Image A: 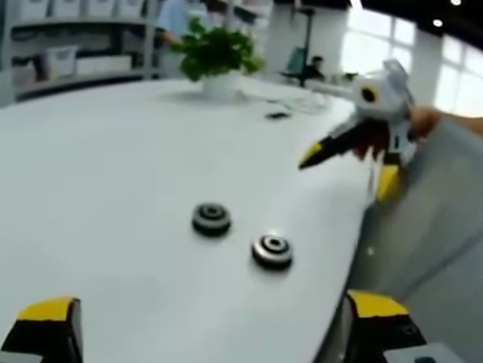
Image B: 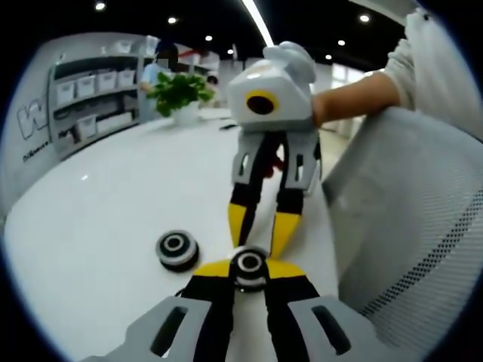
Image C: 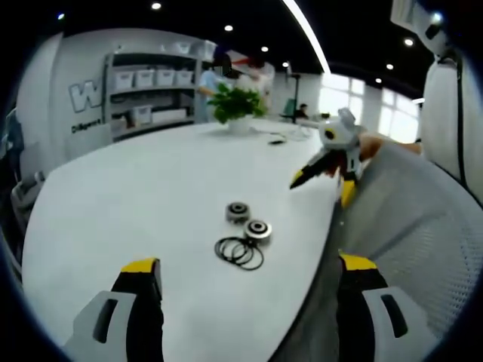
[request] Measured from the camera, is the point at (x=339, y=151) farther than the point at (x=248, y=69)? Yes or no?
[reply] No
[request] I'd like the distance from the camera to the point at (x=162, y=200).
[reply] About 30.2 cm.
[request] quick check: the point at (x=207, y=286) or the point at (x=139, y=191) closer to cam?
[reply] The point at (x=207, y=286) is nearer the lens.
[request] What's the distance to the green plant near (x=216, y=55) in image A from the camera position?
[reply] Maybe 83.6 cm.
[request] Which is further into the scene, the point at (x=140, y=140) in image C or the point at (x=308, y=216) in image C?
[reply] My answer is the point at (x=140, y=140) in image C.
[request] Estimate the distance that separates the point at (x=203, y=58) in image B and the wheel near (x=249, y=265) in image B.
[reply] Straight line: 422.4 cm.
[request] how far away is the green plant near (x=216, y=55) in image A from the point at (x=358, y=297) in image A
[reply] I get 90.1 cm.
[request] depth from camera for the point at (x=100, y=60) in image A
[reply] It's roughly 206.5 cm from the lens.
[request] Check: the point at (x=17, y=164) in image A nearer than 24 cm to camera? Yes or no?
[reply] No
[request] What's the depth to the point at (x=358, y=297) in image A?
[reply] Roughly 9.9 cm.
